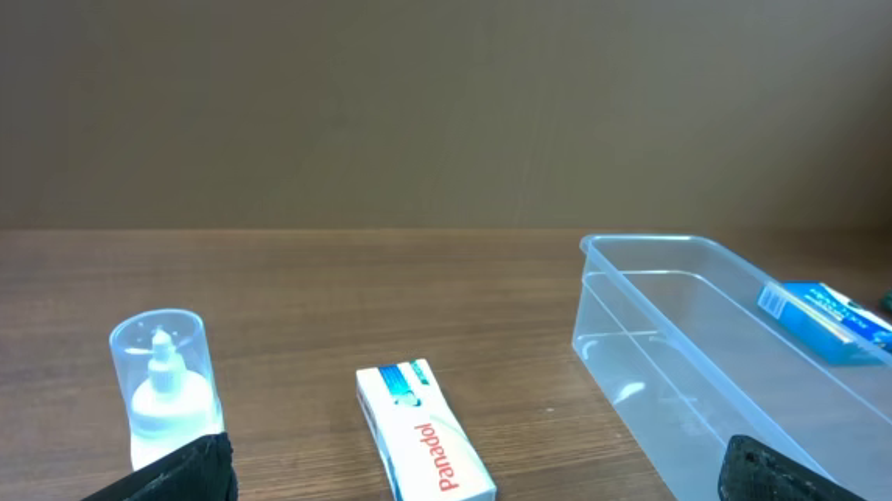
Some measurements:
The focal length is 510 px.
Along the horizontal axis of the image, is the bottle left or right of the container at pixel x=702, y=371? Left
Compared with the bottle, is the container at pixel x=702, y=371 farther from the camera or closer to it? Farther
